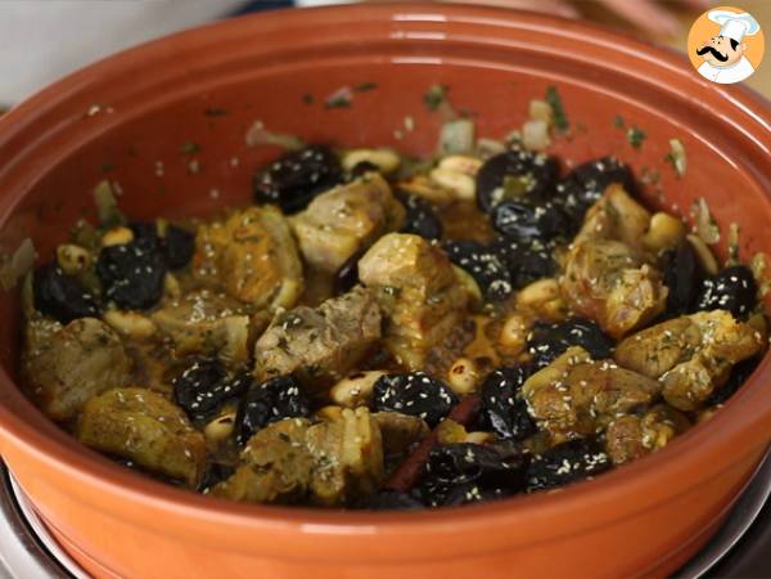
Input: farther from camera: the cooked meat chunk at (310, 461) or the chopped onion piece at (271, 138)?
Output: It's the chopped onion piece.
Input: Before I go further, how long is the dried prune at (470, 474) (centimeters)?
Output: I'd put the dried prune at (470, 474) at 3.7 centimeters.
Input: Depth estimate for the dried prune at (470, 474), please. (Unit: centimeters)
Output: Its depth is about 60.0 centimeters.
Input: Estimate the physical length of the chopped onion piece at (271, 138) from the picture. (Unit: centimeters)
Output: Roughly 2.6 centimeters at its longest.
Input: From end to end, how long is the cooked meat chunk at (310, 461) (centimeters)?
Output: About 6.0 centimeters.
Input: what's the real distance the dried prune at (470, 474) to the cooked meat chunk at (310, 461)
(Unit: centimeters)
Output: roughly 5.6 centimeters
